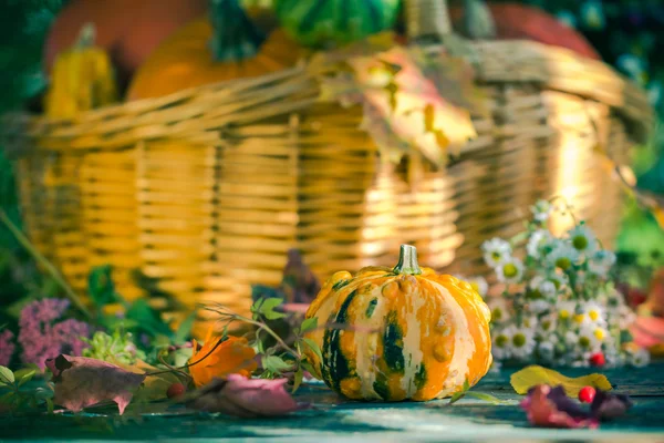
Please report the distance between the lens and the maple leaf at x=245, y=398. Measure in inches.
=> About 26.4 in
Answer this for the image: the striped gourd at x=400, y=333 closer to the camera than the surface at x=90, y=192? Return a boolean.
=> True
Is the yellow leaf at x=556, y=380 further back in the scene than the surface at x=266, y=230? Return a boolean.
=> False
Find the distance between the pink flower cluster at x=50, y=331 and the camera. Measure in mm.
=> About 848 mm
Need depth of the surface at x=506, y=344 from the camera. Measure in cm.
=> About 89.1 cm
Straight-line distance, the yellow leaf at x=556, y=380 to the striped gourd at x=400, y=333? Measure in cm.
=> About 10.4 cm
